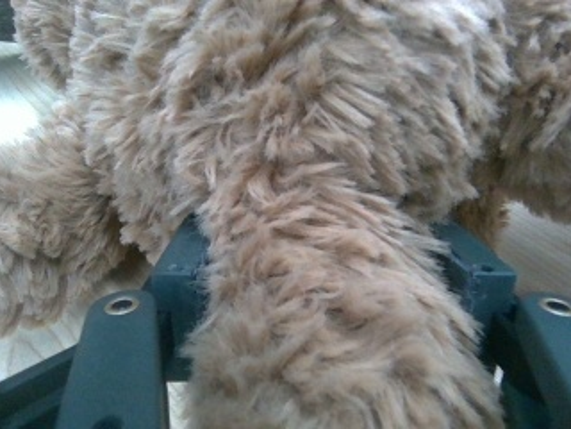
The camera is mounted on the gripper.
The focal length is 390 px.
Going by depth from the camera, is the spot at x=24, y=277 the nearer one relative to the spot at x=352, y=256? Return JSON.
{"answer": false}
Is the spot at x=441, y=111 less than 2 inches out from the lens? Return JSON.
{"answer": false}
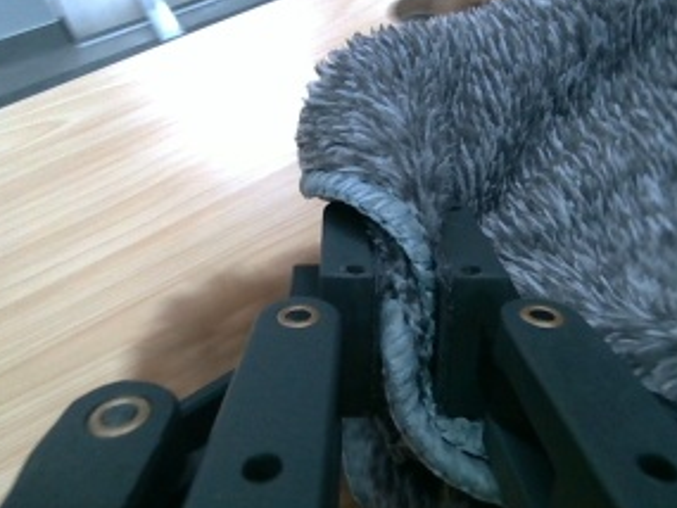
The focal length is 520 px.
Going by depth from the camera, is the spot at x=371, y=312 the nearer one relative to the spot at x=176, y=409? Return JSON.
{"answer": false}
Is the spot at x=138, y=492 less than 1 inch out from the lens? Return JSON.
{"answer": false}
